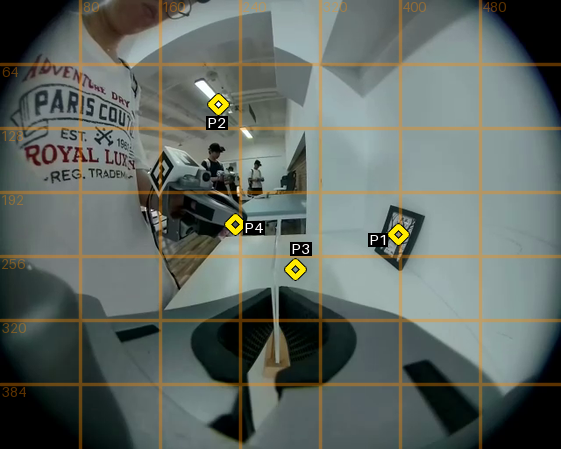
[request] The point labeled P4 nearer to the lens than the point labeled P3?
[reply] yes
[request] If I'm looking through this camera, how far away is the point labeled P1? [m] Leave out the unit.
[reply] 0.30
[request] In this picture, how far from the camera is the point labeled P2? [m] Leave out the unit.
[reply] 2.13
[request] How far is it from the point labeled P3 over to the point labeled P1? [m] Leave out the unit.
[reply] 0.30
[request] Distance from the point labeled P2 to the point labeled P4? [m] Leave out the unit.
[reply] 3.41
